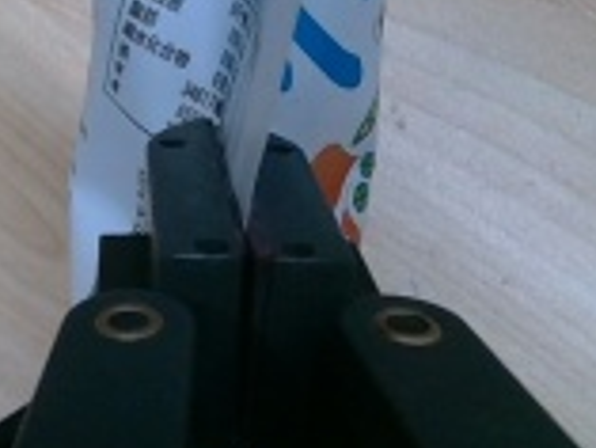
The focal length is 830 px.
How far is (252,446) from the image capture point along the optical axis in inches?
3.34

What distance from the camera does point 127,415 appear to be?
0.06m

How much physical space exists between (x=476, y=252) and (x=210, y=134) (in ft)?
0.37

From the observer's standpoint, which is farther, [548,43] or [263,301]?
[548,43]

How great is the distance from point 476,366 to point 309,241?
0.066 ft

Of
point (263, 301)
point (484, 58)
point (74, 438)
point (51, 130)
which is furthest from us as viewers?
point (484, 58)

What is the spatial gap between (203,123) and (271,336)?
0.175ft

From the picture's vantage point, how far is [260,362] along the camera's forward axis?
0.269 ft

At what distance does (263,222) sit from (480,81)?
0.15m

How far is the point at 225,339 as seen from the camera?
8.2 cm

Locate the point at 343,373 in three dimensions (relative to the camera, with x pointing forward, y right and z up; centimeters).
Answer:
(7.6, 0.4, -1.3)

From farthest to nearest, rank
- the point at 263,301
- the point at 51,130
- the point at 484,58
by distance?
the point at 484,58 > the point at 51,130 > the point at 263,301

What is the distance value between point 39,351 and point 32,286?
16 millimetres

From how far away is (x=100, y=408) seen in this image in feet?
0.20

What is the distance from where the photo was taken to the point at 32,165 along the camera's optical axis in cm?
20.2

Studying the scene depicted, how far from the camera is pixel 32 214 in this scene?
20.0 centimetres

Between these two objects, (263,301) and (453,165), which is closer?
(263,301)

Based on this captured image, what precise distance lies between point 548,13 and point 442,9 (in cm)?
2.8

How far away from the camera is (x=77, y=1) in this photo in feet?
0.69

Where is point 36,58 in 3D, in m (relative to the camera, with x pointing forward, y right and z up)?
(0.206, -0.068, 0.043)

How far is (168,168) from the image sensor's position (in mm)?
99

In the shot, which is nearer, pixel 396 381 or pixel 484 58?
pixel 396 381

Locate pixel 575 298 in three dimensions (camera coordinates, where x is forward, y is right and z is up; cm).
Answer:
(21.7, 6.6, -1.7)
